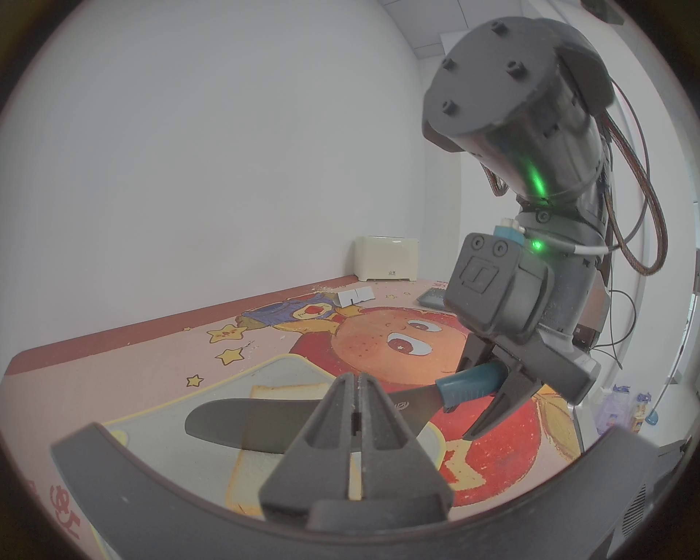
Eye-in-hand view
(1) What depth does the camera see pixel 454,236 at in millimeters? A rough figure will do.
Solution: Approx. 1221 millimeters.
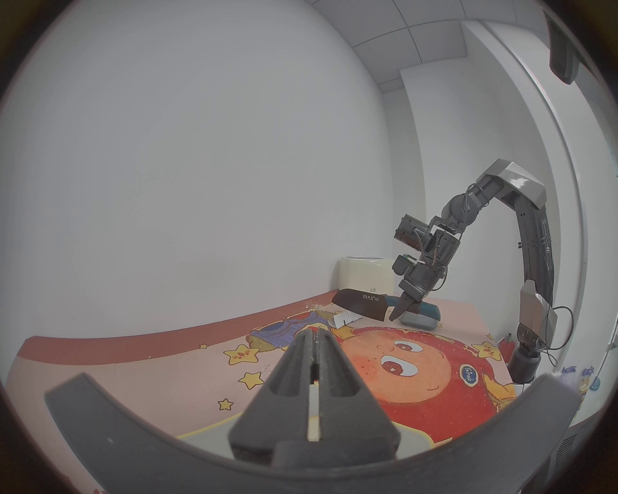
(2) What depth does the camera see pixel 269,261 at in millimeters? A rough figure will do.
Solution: Approx. 497 millimeters.
